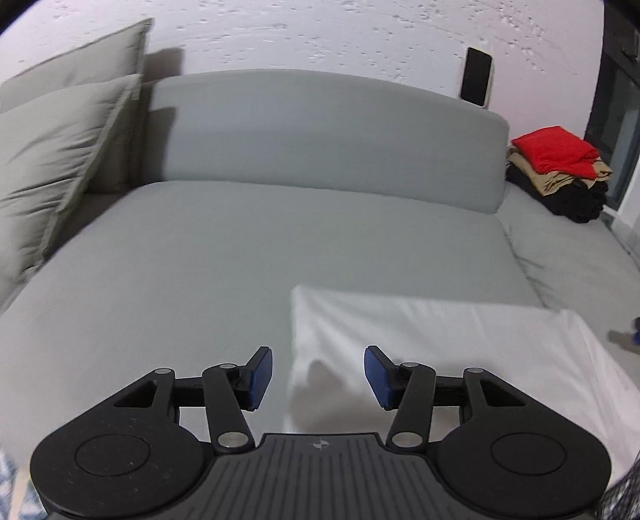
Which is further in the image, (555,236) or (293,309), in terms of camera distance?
(555,236)

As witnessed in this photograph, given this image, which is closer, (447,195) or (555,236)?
(555,236)

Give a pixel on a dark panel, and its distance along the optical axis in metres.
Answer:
[476,82], 0.546 metres

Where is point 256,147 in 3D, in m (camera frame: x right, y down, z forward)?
(-0.138, -0.286, 0.574)

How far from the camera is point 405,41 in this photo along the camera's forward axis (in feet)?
1.72

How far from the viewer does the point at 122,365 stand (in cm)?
23.9

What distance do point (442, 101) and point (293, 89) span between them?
31.8 centimetres

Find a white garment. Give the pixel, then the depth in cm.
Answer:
(440,340), 30.5 cm

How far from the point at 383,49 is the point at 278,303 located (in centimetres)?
64.4

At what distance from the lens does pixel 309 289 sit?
13.83 inches

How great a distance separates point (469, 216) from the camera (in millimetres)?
565

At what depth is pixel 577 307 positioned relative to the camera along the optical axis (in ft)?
1.14

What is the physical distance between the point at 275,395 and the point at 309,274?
168 mm

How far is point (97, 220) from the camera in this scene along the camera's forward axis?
17.18 inches

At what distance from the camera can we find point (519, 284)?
15.85 inches

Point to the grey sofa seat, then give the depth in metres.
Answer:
(240,248), 0.400 metres

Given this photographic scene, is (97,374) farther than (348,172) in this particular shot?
No

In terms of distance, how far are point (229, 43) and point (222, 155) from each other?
0.33 metres

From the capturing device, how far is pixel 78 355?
0.23 m

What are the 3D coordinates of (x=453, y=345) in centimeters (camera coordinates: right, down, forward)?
(14.1, 6.5, 30.1)
